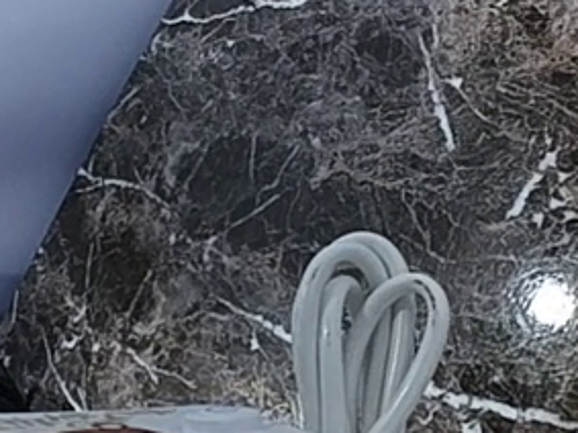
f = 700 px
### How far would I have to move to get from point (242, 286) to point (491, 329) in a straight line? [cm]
~17.1 cm.

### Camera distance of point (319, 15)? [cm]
~47.8 cm.

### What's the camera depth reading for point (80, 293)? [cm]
~55.4 cm.

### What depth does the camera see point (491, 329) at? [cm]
~31.3 cm.

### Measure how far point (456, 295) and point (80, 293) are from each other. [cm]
~33.6 cm.

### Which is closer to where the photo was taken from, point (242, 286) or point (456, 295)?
Point (456, 295).

